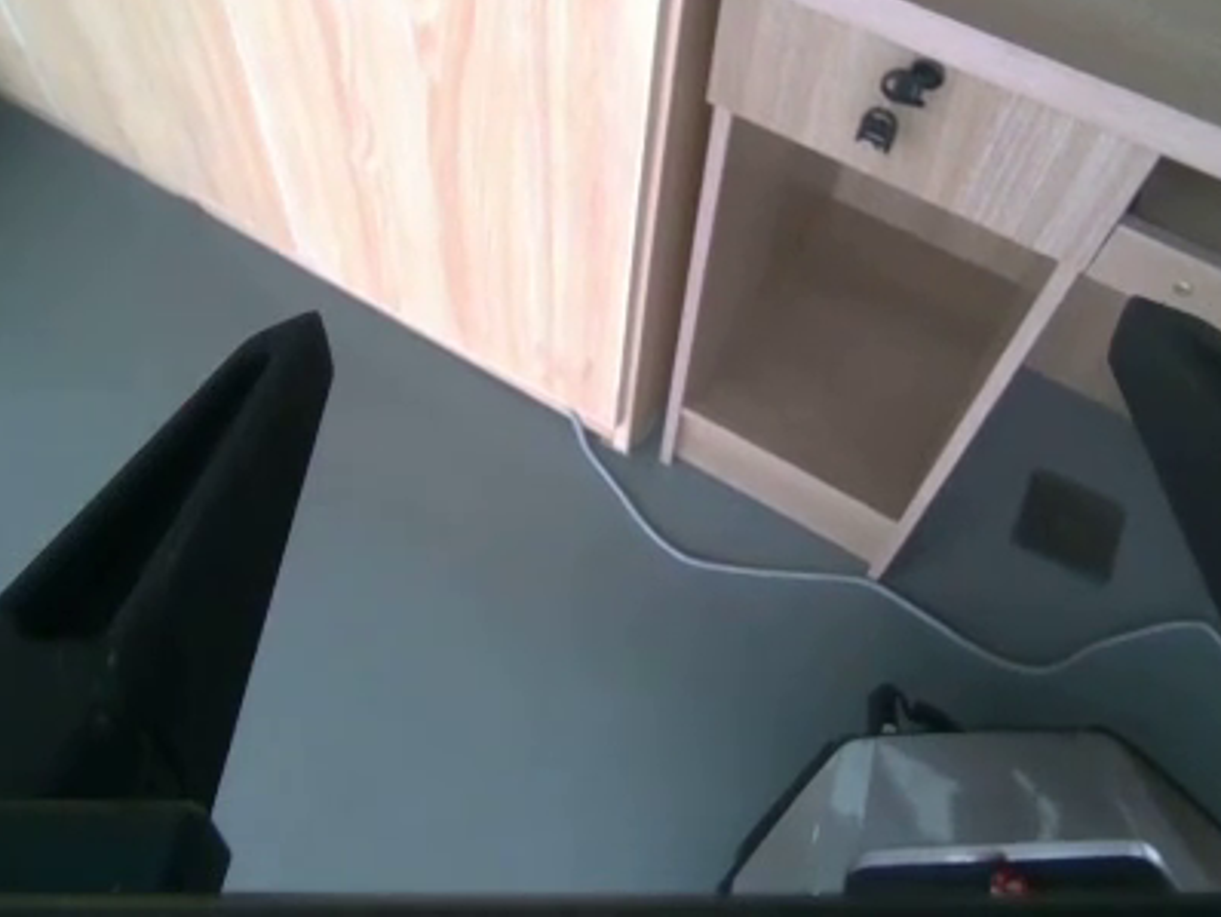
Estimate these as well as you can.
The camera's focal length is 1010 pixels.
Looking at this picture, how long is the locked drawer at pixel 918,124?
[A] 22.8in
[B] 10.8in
B
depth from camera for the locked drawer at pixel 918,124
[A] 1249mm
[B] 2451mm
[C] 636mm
C
